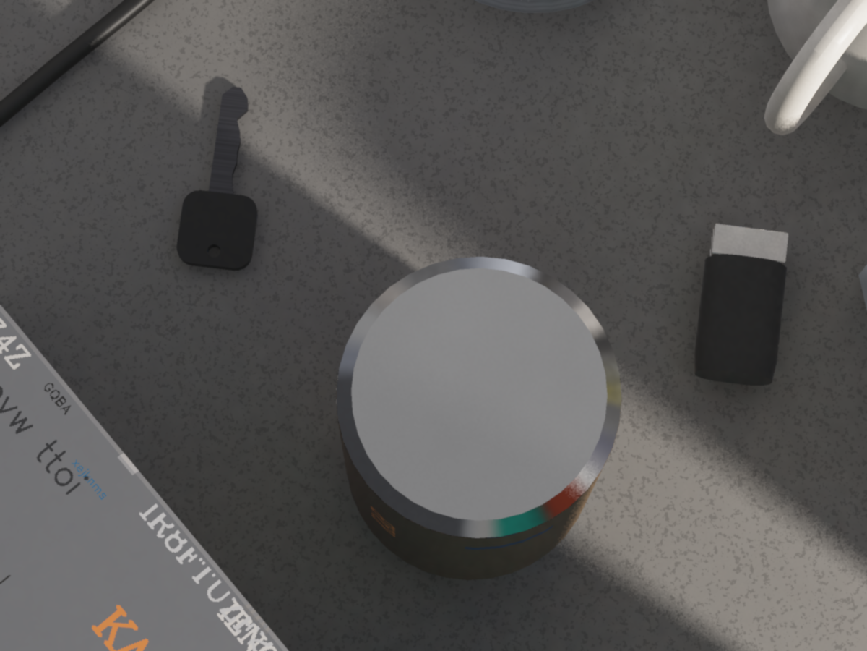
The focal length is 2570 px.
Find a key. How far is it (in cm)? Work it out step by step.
Pixel: (220, 204)
Opposite edges: (212, 267), (237, 87)
Size in pixels = √((237 − 212)² + (267 − 87)²) = 182 px
True size ≈ 5.7 cm
Distance from the camera = focal length × true size / size in pixels = 2570 × 5.7 / 182 = 80.5 cm
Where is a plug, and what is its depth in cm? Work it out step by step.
Pixel: (741, 306)
Opposite edges: (732, 382), (750, 228)
Size in pixels = √((750 − 732)² + (382 − 228)²) = 155 px
True size ≈ 4.6 cm
Distance from the camera = focal length × true size / size in pixels = 2570 × 4.6 / 155 = 76.3 cm
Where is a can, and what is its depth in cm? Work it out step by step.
Pixel: (476, 415)
Opposite edges: (344, 352), (597, 478)
Size in pixels = √((597 − 344)² + (478 − 352)²) = 283 px
True size ≈ 7.3 cm
Distance from the camera = focal length × true size / size in pixels = 2570 × 7.3 / 283 = 66.3 cm
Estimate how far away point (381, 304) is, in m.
0.667
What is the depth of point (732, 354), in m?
0.757
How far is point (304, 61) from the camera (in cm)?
79.3
